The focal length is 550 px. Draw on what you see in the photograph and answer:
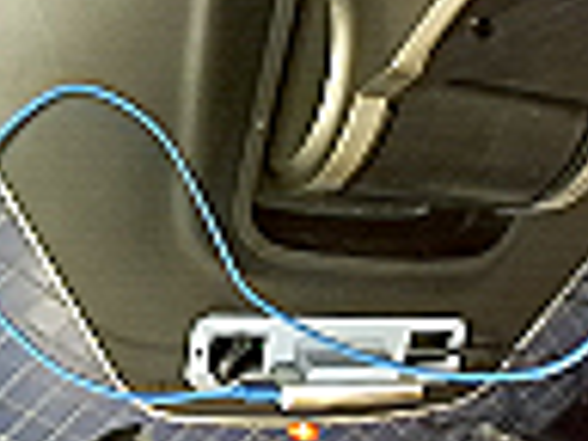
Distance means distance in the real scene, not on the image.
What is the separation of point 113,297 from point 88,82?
0.128 m

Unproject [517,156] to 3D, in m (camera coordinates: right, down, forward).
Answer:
(0.116, -0.034, 0.309)

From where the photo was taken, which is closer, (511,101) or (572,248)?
(511,101)

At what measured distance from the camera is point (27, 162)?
28.3 centimetres

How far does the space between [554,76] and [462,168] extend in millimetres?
59

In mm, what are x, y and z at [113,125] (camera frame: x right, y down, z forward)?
(-100, -53, 296)

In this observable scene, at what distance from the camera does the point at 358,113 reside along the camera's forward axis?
0.858 feet

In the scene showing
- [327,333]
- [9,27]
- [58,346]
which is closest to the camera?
[9,27]

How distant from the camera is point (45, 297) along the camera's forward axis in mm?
661

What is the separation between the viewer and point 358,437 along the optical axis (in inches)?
40.77

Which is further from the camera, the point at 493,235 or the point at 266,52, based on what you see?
the point at 493,235

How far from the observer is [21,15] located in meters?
0.265

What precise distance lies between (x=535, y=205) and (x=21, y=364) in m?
0.632

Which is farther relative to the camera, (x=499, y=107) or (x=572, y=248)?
(x=572, y=248)

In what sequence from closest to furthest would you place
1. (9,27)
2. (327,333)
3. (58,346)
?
(9,27)
(327,333)
(58,346)

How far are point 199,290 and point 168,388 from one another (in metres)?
0.072

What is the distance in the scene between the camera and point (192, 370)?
35.9 centimetres

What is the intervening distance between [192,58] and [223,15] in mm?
28

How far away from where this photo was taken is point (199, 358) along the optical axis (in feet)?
1.178

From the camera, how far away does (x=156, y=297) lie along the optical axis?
33.7 centimetres

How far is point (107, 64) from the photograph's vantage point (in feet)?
0.943

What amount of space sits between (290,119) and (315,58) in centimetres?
3.4

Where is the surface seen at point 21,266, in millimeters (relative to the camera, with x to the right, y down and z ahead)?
(-334, 56, 634)
